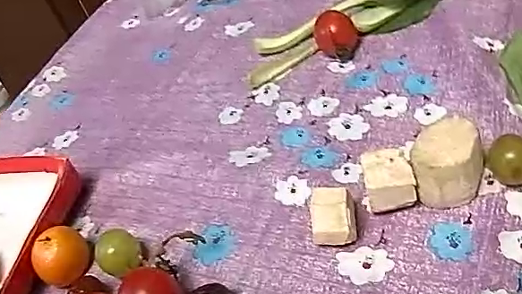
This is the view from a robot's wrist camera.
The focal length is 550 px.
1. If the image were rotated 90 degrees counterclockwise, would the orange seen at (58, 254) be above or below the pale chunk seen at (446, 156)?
Below.
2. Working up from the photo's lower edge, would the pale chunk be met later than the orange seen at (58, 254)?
Yes.
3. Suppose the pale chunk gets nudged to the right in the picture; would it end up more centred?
No.
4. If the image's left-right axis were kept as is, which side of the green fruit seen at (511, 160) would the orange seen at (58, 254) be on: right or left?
Left.
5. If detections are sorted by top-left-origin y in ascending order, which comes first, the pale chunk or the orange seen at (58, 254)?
The pale chunk.
